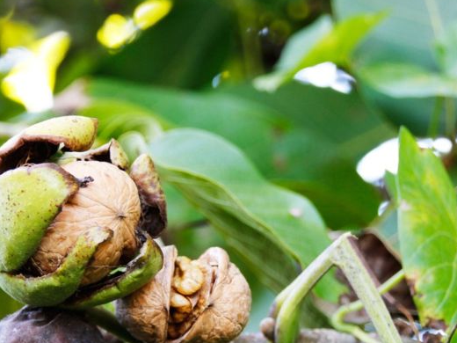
From where the picture was taken, the walnut @ (188, 304) is about 13.2 inches away.
